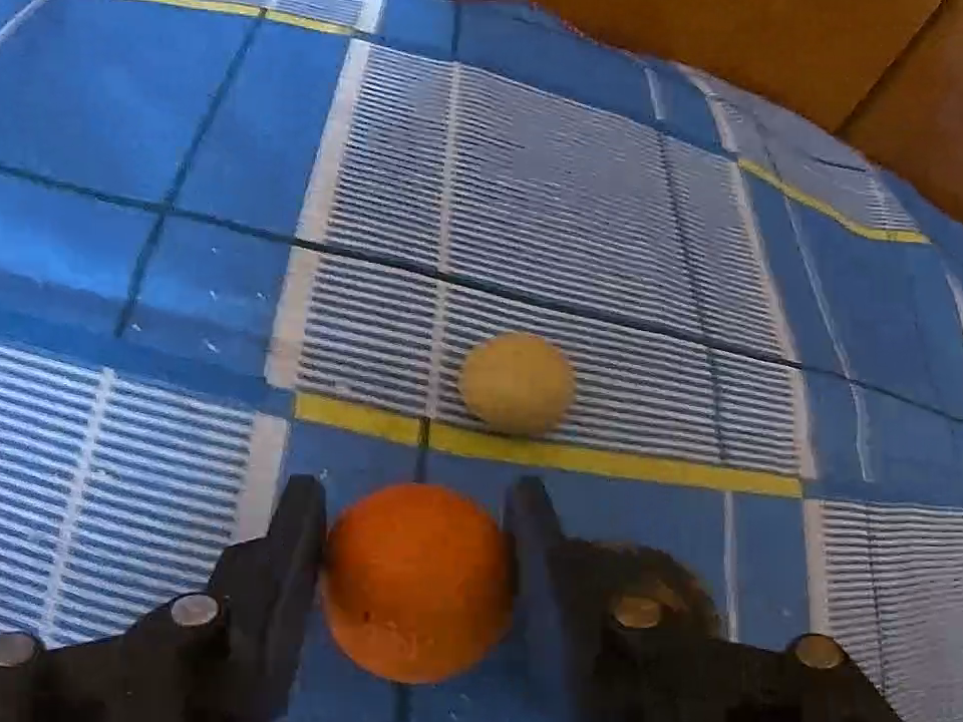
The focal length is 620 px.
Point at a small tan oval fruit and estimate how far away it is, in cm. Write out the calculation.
Position in the image: (519, 386)
Edges: (466, 358), (567, 408)
Span in the image = √((567 − 466)² + (408 − 358)²) = 113 px
Actual span ≈ 2.8 cm
Distance = focal length × actual span ÷ span in the image = 620 × 2.8 ÷ 113 = 15.4 cm
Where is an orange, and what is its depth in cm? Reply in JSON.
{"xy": [418, 563], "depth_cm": 9.9}
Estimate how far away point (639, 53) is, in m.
0.30
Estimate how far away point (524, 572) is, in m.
0.10
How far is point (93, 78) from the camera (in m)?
0.18
